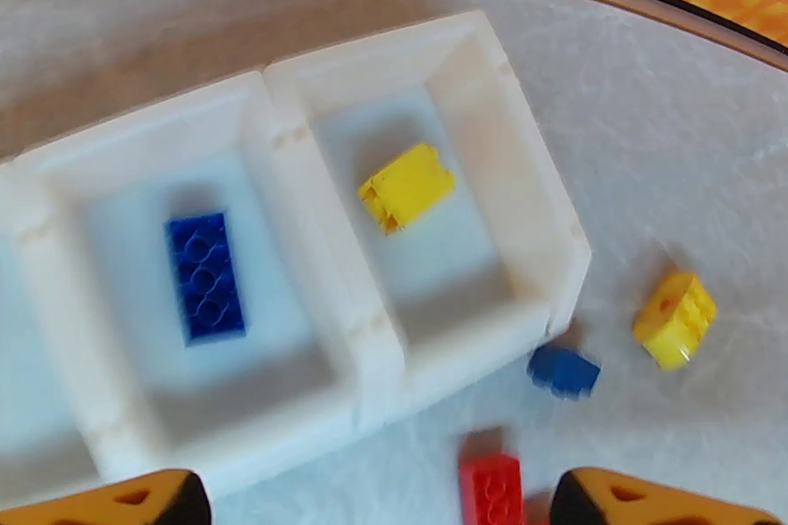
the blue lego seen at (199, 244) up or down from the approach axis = Down.
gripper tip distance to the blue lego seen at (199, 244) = 221 millimetres.
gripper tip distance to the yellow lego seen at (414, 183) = 233 millimetres.
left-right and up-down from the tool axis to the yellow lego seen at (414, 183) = Right 40 millimetres, down 57 millimetres.
